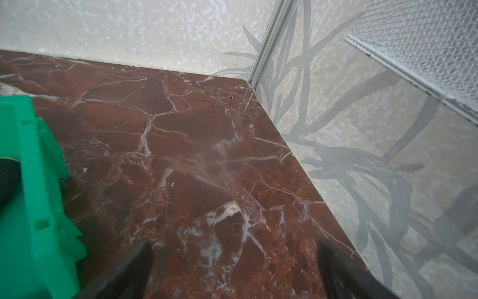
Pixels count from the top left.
In the wrist view, how should the gripper be shifted to sit in line with the bright green plastic bin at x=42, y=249? -> Left: 10.8 cm / down: 0.3 cm
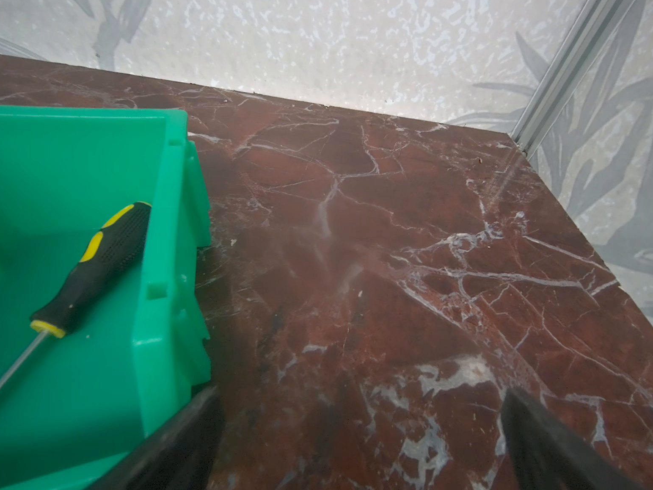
In the wrist view, how should the gripper be shifted to sit in line with the bright green plastic bin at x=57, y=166? -> Left: 17.3 cm / up: 4.8 cm
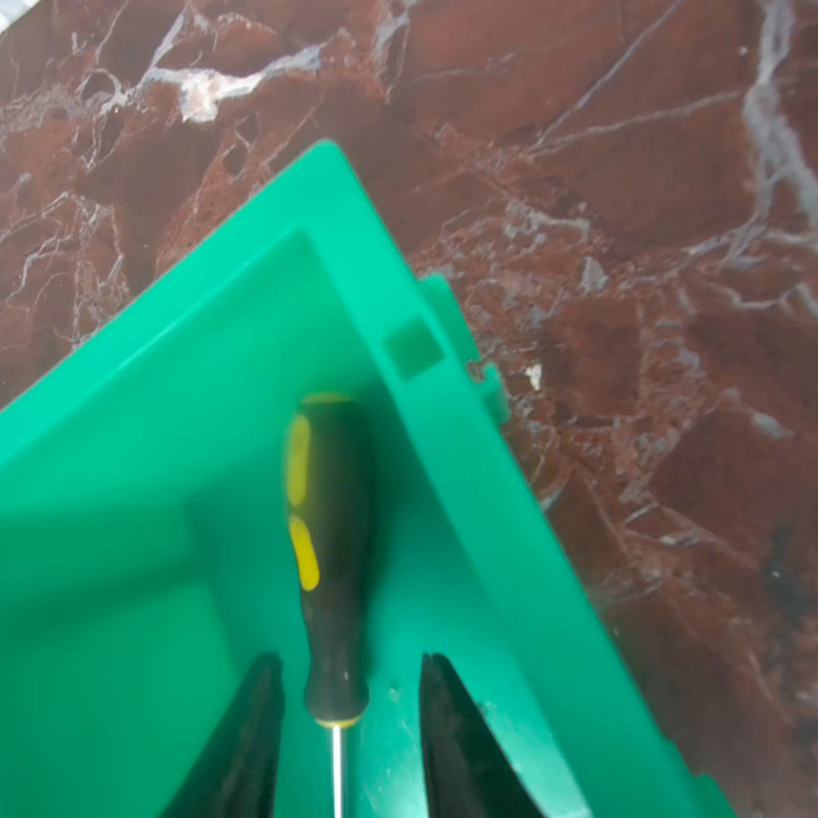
In the wrist view, how should the gripper be shifted to sit in line with the screwdriver? -> Left: 0.2 cm / up: 2.3 cm
